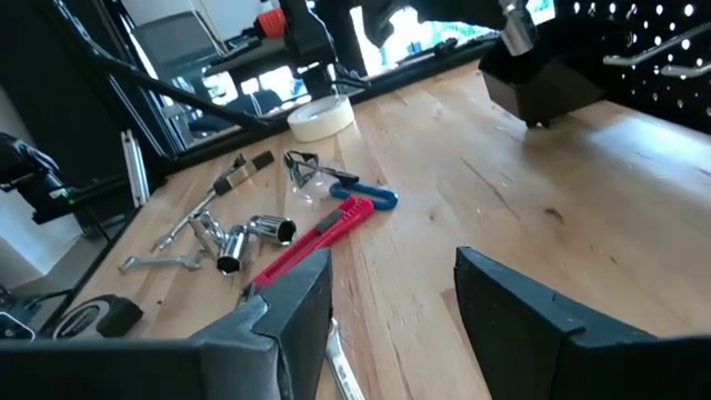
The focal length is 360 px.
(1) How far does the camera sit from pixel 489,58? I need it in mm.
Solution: Close to 372 mm.
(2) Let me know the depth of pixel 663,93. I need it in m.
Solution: Its depth is about 0.310 m.
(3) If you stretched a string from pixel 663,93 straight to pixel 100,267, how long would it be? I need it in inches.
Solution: My estimate is 26.4 in.
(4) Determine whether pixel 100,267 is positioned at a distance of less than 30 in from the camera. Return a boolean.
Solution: True
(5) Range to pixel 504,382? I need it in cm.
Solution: About 7.7 cm.
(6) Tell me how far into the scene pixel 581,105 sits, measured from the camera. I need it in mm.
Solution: About 336 mm from the camera.
